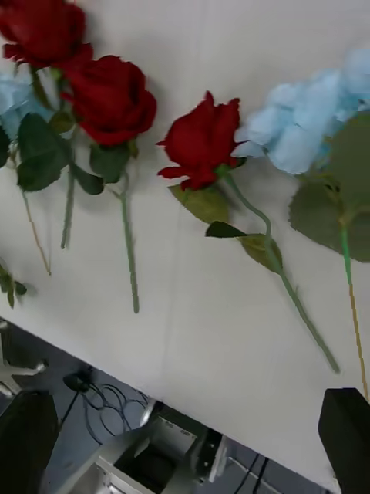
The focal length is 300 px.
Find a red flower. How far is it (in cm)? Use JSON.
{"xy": [206, 137], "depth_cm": 23.9}
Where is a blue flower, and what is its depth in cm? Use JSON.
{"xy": [293, 127], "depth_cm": 20.2}
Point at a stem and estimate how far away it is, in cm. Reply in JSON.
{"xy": [267, 239], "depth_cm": 29.5}
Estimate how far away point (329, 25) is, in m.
0.234
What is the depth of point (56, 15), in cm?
28.7
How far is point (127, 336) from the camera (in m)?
0.468
